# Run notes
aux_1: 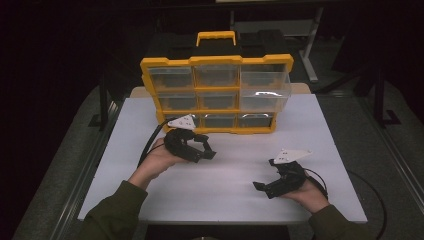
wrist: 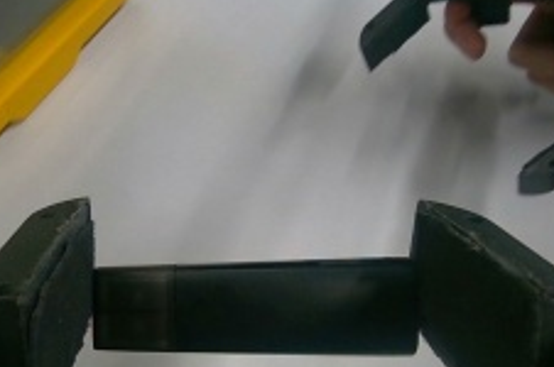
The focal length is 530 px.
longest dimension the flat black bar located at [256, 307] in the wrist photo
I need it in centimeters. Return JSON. {"result_cm": 5.3}
